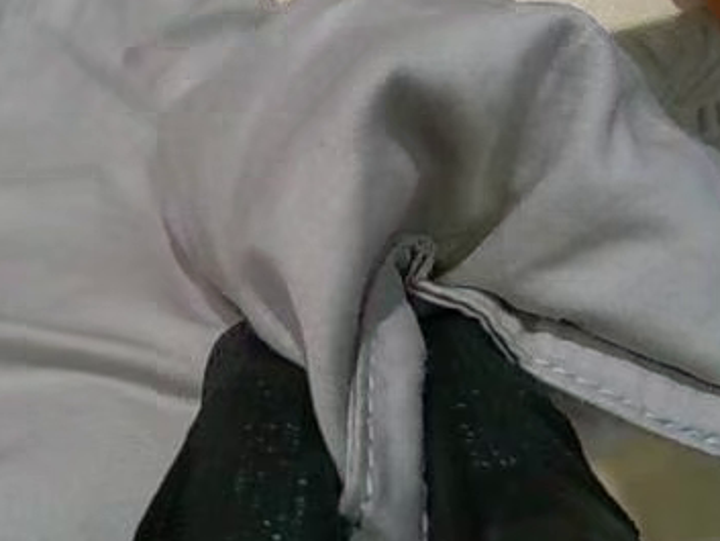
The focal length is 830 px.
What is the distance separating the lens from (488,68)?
84mm

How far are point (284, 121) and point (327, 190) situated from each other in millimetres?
14

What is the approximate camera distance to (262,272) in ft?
0.253

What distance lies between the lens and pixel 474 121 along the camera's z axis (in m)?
0.086

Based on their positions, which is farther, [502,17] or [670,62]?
[670,62]

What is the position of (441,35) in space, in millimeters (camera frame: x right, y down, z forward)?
(8, -24, 84)

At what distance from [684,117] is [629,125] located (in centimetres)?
46.5

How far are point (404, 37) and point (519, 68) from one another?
12 millimetres

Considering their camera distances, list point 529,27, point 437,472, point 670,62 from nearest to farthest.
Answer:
point 437,472
point 529,27
point 670,62

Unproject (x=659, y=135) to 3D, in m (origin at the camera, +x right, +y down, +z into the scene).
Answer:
(0.033, -0.015, 0.093)

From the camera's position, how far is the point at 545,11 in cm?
8.9

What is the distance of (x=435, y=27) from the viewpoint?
0.085 m

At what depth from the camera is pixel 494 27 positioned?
0.282 ft

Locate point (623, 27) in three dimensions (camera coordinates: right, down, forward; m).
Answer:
(0.126, -0.117, 0.407)

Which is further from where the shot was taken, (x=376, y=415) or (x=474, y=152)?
(x=474, y=152)

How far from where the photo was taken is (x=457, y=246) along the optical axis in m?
0.092

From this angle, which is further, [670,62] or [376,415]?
[670,62]

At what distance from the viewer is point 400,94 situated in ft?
0.267

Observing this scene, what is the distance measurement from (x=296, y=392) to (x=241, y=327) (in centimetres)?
1.7

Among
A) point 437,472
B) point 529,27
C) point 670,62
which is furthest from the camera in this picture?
point 670,62

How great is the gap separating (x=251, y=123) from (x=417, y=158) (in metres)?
0.020

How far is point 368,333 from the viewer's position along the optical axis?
73 millimetres
